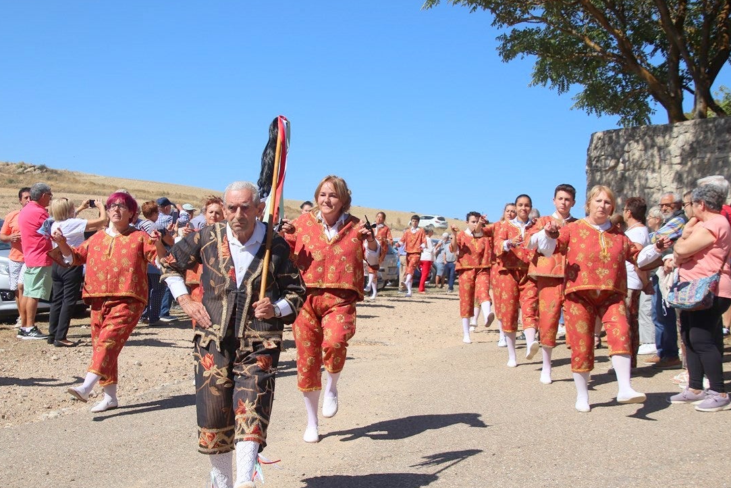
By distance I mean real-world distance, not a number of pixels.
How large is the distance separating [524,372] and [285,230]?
400cm

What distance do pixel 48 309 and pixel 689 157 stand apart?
33.8 feet

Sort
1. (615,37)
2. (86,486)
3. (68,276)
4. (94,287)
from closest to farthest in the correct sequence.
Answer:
(86,486) < (94,287) < (68,276) < (615,37)

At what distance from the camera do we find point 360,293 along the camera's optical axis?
641 cm

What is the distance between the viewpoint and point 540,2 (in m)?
13.6

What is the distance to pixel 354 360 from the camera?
1037 cm

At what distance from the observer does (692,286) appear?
669cm

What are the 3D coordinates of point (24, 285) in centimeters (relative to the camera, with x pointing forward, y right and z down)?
(1089, -465, 57)

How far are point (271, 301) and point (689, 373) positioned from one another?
14.1 ft

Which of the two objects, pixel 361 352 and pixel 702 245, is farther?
pixel 361 352

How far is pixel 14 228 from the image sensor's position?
11563 millimetres

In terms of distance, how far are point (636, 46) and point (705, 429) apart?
10087mm

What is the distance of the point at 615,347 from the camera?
22.3ft

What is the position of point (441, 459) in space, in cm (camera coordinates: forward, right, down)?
(551, 53, 150)

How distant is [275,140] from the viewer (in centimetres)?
519

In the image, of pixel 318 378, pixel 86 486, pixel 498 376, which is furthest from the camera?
pixel 498 376

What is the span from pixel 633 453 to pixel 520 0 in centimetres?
1003

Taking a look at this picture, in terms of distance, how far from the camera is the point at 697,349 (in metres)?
6.89

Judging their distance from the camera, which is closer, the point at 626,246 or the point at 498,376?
the point at 626,246

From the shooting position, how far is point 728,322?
1050 centimetres

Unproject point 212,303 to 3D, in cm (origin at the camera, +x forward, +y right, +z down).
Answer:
(458, -88, 34)

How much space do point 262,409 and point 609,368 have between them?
236 inches

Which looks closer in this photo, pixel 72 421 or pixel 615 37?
pixel 72 421
